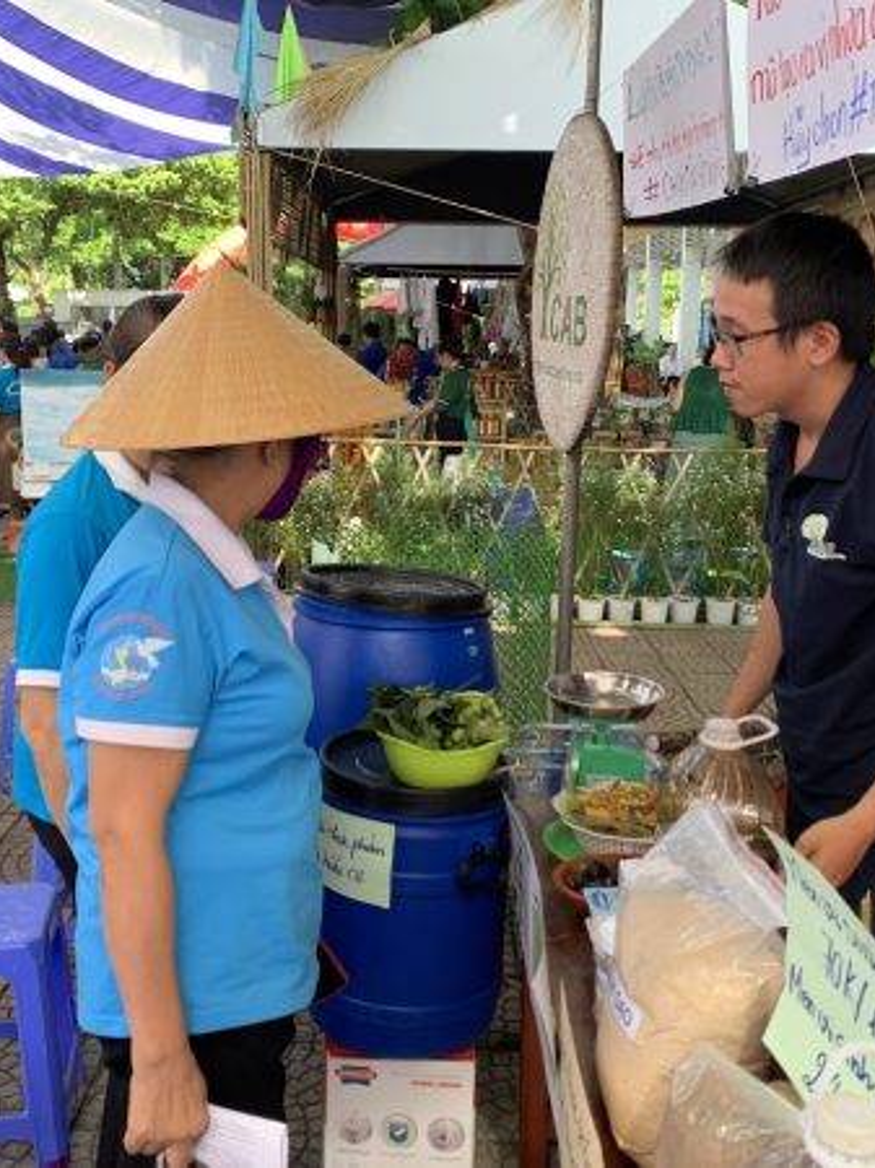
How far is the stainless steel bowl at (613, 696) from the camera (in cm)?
224.8
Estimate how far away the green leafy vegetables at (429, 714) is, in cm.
217.2
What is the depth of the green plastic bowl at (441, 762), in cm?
210.7
